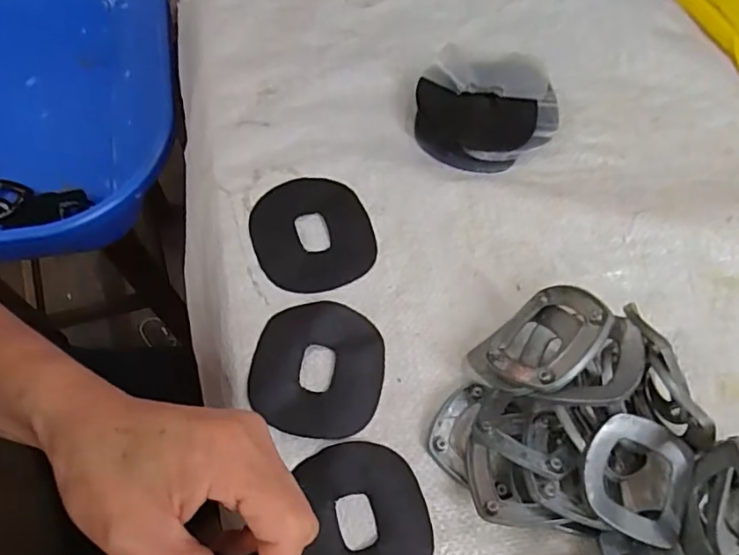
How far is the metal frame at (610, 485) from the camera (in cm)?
28.2
